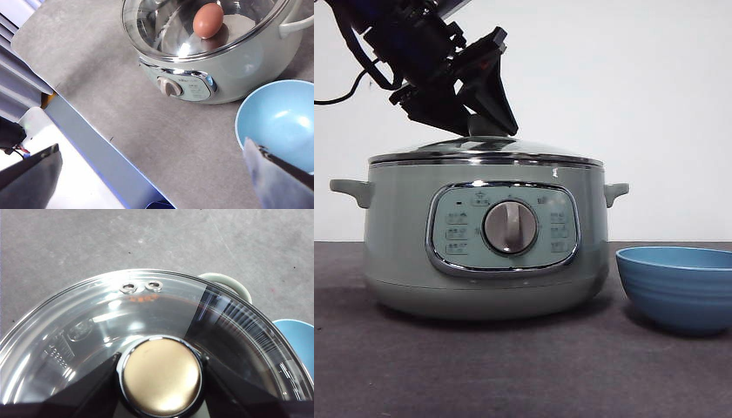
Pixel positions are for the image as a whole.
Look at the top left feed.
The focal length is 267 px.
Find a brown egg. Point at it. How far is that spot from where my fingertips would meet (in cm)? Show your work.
Where the fingertips would meet: at (155, 150), depth ~ 13.4 cm
Brown egg: at (208, 20), depth ~ 39.8 cm
Forward = object depth - fingertip depth = 39.8 - 13.4 = 26.4 cm
Right of the fingertips ~ 7.7 cm
Down from the fingertips ~ -14.2 cm
Total distance = sqrt(forward**2 + right**2 + down**2) = sqrt(26.4**2 + 7.7**2 + (-14.2)**2) = 30.9 cm
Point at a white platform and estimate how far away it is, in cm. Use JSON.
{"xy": [80, 195], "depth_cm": 45.4}
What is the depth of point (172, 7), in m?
0.464
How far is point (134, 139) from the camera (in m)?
0.459
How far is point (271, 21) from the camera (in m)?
0.296
